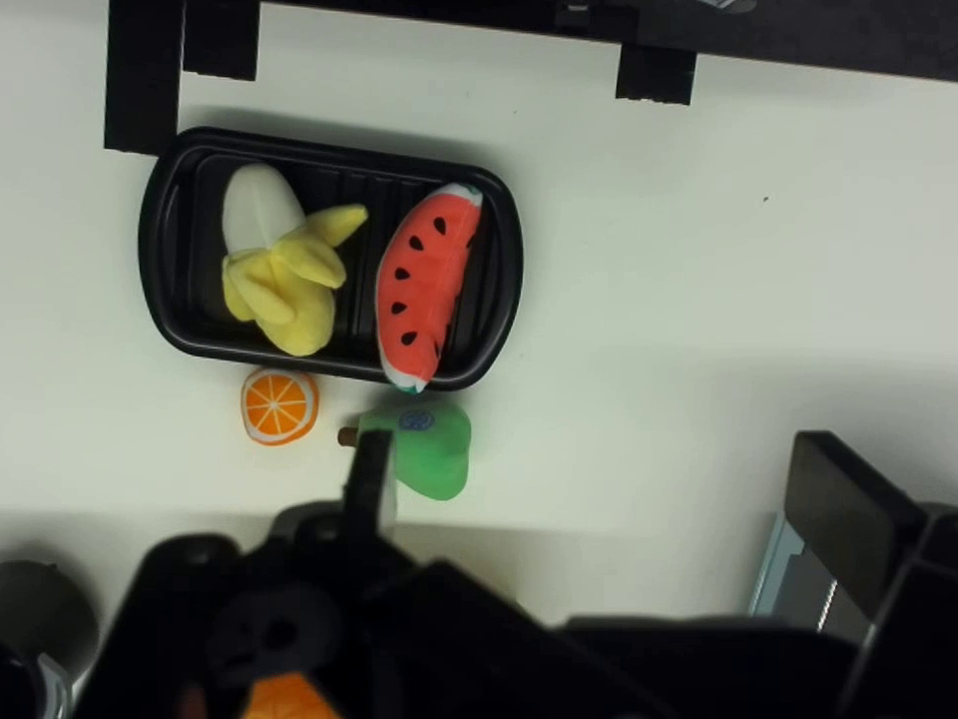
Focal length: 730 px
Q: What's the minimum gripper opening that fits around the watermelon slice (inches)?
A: approximately 2.2in
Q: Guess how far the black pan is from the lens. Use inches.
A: approximately 20.5in
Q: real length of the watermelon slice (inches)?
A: approximately 5.1in
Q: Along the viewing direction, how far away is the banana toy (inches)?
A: approximately 18.4in
